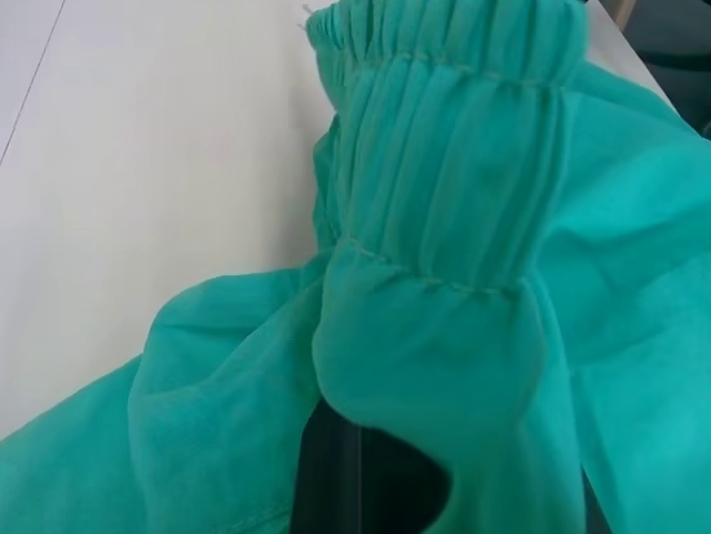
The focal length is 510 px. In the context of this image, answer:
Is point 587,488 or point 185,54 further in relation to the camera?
point 185,54

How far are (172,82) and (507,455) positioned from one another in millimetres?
310

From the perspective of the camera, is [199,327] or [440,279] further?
[199,327]

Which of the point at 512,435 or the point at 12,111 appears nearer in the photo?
the point at 512,435

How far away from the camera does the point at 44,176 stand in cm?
27.0

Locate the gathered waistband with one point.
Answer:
(449,132)

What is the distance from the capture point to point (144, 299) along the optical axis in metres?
0.221

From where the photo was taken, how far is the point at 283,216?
0.803ft

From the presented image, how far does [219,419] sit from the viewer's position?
9.8 centimetres

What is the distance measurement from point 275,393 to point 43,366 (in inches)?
6.18

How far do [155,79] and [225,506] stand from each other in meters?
0.291

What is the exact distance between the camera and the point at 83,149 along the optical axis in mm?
281

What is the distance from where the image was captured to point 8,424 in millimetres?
193

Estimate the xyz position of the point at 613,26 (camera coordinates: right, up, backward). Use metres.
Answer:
(0.169, 0.159, -0.329)

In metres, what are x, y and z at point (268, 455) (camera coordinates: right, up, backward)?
(-0.016, -0.034, -0.091)

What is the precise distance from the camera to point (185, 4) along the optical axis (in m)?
0.365

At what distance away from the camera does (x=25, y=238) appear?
24.5 cm

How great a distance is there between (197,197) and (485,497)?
0.221 meters
